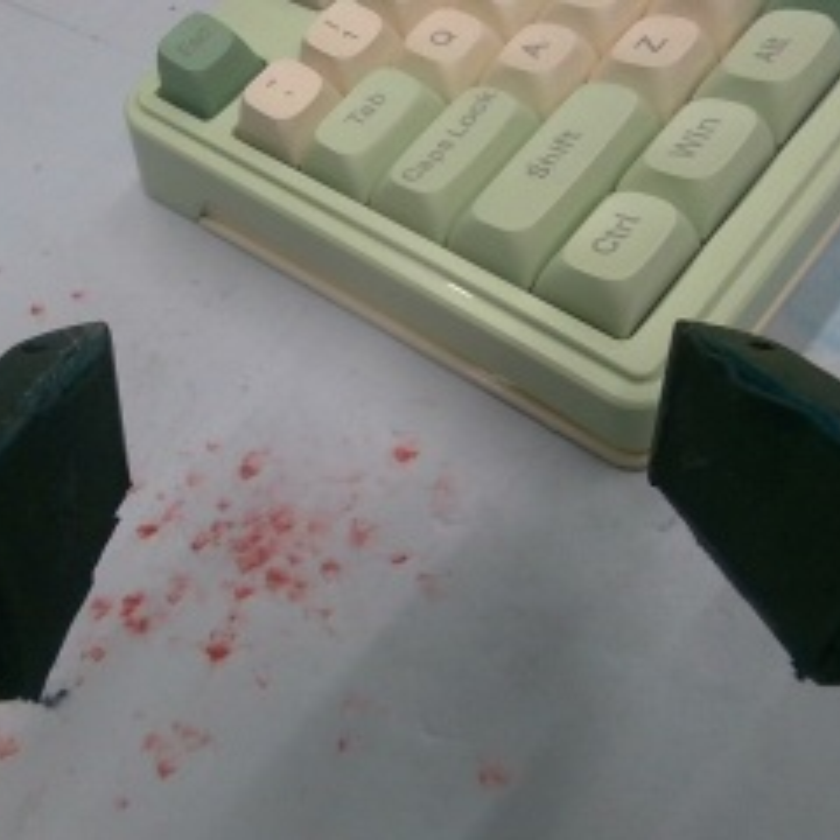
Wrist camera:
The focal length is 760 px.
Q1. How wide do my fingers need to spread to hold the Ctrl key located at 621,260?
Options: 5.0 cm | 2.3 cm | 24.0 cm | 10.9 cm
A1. 2.3 cm

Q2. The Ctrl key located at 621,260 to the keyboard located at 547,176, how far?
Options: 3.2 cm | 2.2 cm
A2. 2.2 cm

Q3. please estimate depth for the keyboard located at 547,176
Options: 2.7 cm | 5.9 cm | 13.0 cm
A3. 13.0 cm

